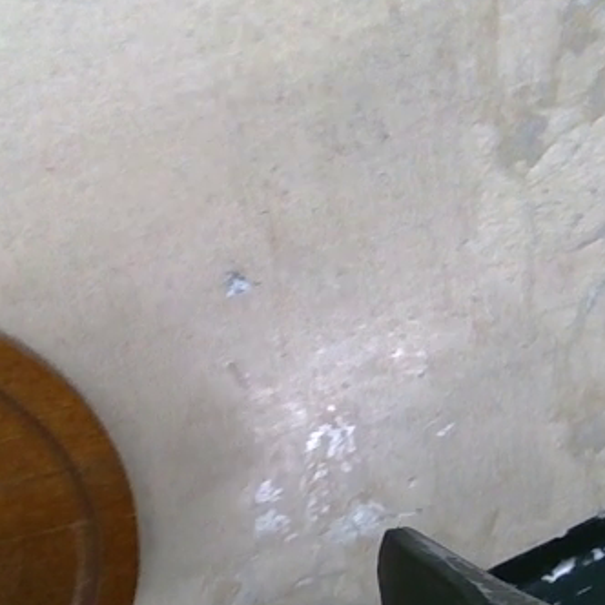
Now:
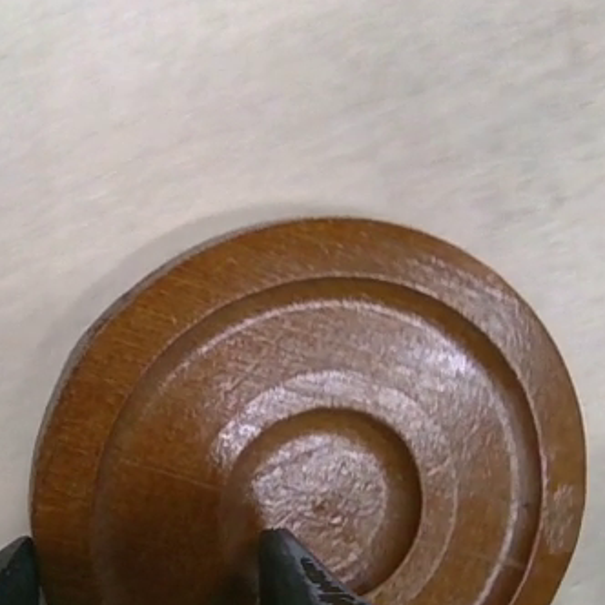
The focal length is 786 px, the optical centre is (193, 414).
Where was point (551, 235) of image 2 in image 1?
[379, 168]
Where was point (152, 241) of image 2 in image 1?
[28, 159]
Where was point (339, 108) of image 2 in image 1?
[190, 50]
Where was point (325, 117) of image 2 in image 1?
[178, 57]
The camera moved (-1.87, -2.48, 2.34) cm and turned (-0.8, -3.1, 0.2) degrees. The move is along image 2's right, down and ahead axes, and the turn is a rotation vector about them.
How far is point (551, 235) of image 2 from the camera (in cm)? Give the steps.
In image 1: (379, 168)
Lens distortion: small
With the camera's turn undone = (379, 168) rotated by (0.8, 3.1, -0.2) degrees = (425, 151)
Parallax in x = 425 - 551 = -126 px
Pixels from centre = 425 - 193 = 232 px
Depth = (focal length · move right - pixels from centre · move ahead) / parallax = (786 · (-1.87) - 232 · 2.34) / (-126) = (-1469.82 - 542.88) / (-126) = -2012.7 / (-126) = 16.0 cm
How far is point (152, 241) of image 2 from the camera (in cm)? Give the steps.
In image 1: (28, 159)
Lens distortion: small
With the camera's turn undone = (28, 159) rotated by (0.8, 3.1, -0.2) degrees = (70, 150)
Parallax in y = 150 - 241 = -91 px
Pixels from centre = 150 - 414 = -264 px
Depth = (focal length · move down - pixels from centre · move ahead) / parallax = (786 · (-2.48) - (-264) · 2.34) / (-91) = (-1949.28 - (-617.76)) / (-91) = -1331.52 / (-91) = 14.6 cm
